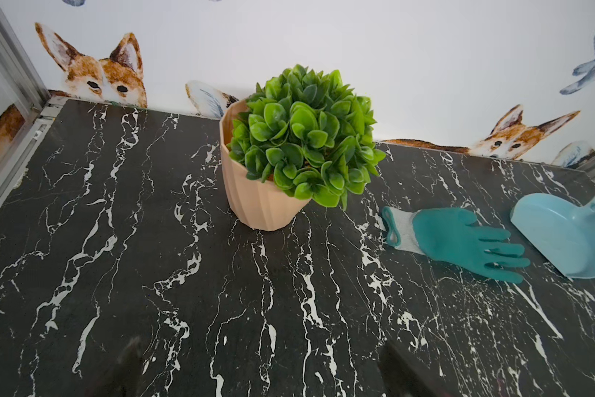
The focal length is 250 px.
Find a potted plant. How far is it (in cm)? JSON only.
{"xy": [299, 151], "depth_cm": 20.8}
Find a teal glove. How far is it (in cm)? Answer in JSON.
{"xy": [458, 243], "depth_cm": 36.5}
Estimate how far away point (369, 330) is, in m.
0.30
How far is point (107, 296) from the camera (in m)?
0.27
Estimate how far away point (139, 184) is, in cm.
35.3
